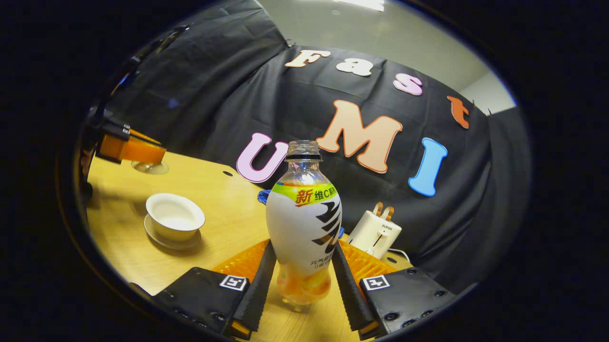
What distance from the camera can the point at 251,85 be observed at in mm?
985

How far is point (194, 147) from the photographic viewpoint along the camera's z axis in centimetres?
90.4

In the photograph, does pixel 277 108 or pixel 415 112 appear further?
pixel 277 108

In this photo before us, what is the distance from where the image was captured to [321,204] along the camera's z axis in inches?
4.08

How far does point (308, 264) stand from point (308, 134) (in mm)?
820

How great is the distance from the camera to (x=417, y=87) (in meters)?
0.703

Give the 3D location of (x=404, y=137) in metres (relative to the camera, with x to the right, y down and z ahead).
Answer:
(0.568, -0.240, 0.713)

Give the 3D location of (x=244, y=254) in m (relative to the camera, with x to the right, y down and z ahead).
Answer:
(-0.050, 0.074, 0.103)

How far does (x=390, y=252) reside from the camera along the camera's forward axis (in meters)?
0.603

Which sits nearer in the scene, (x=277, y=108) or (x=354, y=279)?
(x=354, y=279)

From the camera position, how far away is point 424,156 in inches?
26.65

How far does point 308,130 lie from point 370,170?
0.432 m

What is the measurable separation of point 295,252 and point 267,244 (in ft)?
0.117

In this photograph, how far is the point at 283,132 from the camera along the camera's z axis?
0.915m

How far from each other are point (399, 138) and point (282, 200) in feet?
2.829

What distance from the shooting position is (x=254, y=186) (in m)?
0.863

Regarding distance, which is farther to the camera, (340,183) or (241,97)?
(241,97)
